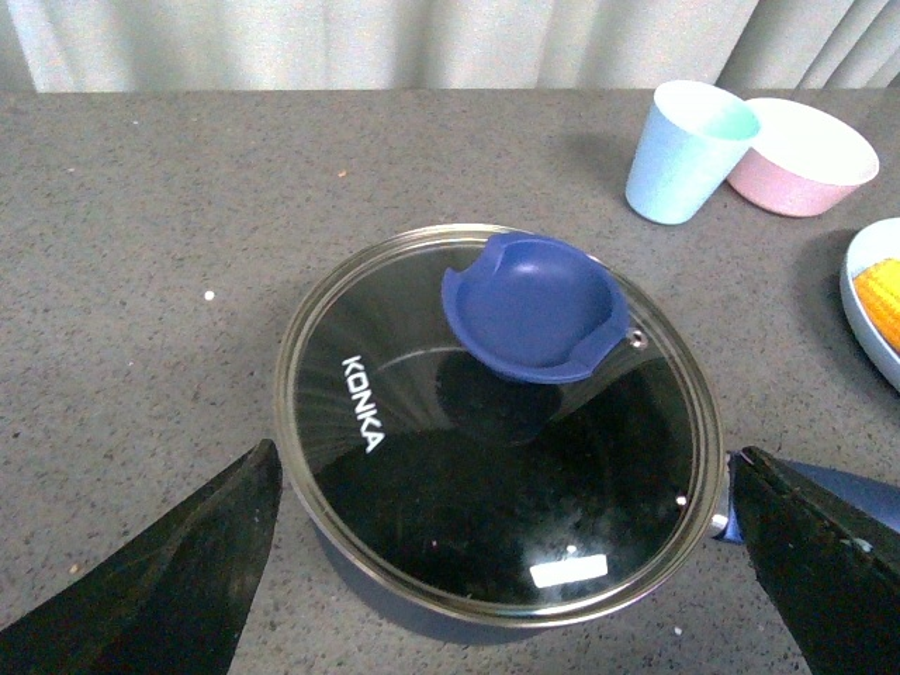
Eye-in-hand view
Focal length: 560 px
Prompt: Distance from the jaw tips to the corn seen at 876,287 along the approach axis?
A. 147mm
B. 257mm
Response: B

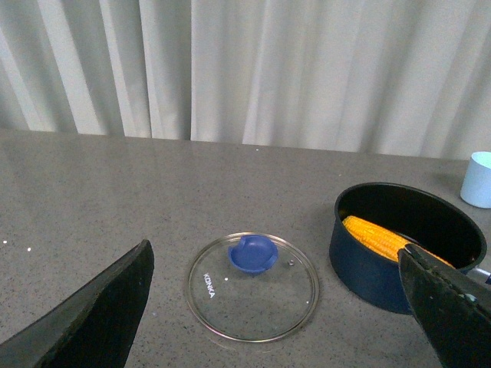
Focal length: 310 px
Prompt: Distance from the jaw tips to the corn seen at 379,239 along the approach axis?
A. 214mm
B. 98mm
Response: A

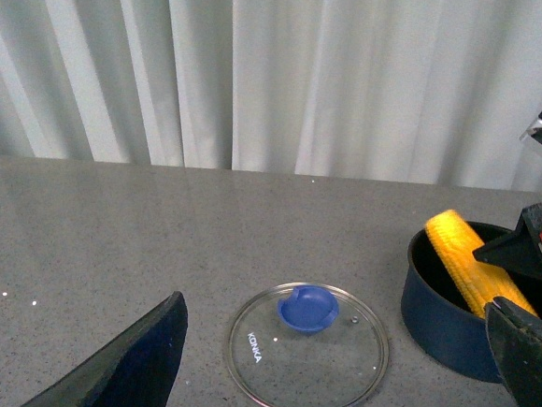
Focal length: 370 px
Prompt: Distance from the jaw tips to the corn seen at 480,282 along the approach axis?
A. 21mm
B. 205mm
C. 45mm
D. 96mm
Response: B

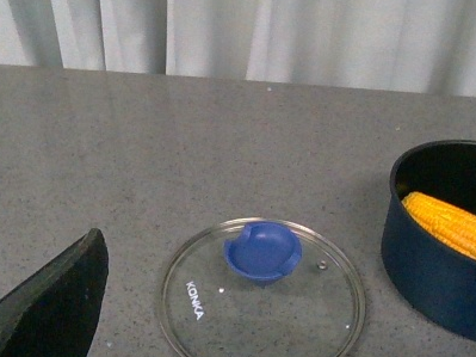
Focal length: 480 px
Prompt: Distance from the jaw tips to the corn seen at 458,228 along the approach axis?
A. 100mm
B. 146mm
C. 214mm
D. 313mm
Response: C

